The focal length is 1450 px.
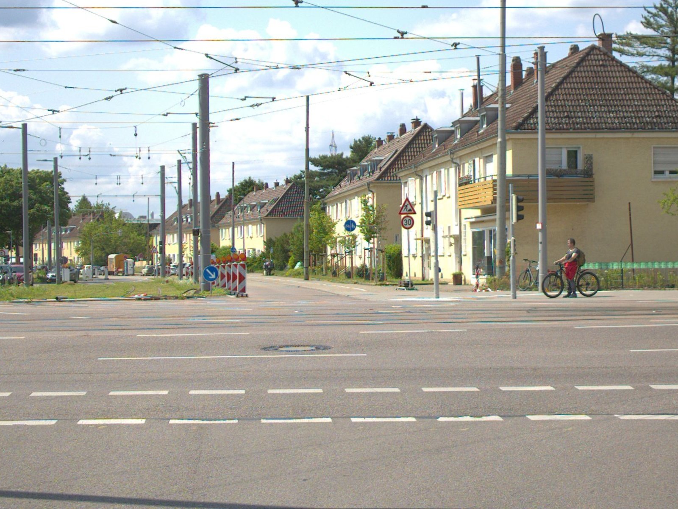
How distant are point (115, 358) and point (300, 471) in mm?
7444

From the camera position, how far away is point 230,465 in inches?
370

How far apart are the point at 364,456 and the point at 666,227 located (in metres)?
51.7

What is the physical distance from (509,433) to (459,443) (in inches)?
24.0

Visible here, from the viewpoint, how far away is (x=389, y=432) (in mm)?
10778

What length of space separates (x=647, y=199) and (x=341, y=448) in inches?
2017

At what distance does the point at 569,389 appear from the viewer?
13.2 meters

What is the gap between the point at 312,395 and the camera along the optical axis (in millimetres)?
12916

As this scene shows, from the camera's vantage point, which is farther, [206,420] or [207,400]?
[207,400]

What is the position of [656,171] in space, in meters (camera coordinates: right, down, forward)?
(13.05, -3.40, 59.62)

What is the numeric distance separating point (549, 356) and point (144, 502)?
8.58m

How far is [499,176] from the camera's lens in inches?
2536

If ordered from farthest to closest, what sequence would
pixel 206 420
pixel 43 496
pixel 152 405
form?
pixel 152 405 → pixel 206 420 → pixel 43 496

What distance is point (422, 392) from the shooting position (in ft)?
42.5

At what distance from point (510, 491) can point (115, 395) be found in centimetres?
528

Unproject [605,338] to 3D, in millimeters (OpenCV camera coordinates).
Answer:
(3360, 1045, 18258)

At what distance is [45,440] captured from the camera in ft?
34.1

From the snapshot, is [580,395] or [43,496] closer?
[43,496]

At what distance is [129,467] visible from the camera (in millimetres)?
9282

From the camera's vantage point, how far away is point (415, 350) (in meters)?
17.2

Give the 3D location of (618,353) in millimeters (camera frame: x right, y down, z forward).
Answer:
(3176, 1109, 16449)

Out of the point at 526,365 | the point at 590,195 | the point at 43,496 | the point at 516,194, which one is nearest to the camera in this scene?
the point at 43,496

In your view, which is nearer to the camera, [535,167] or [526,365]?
[526,365]
